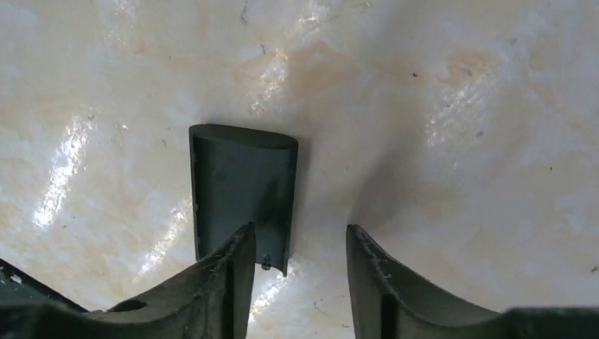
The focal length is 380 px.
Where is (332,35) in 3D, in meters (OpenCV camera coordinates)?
(0.011, -0.042, 0.120)

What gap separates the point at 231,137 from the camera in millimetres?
135

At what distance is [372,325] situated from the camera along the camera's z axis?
0.09 m

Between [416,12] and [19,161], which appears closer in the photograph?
[416,12]

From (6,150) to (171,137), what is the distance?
79 mm

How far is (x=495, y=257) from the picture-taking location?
0.471 ft

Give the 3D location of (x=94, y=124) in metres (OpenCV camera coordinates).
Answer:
(-0.081, -0.018, 0.150)

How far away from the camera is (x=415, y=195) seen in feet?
0.45

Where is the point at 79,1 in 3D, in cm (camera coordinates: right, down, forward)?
(-7.5, -5.7, 13.0)

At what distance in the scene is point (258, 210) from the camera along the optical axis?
0.483 feet

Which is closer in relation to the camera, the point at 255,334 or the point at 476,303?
the point at 476,303

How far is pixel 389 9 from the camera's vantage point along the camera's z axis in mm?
114

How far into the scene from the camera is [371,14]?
115 millimetres

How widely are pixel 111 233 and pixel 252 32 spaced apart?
115 millimetres

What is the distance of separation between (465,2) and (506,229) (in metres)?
0.08

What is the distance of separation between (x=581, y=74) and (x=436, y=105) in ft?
0.14

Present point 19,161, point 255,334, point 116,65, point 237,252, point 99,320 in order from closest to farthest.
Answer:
point 99,320, point 237,252, point 116,65, point 19,161, point 255,334

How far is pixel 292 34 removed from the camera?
122mm

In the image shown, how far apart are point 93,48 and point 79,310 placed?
144 millimetres

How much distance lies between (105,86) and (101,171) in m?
0.04

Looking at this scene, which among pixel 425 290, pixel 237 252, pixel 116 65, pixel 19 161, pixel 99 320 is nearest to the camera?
pixel 99 320

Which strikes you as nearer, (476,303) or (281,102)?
(281,102)

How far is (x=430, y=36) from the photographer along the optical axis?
0.12m
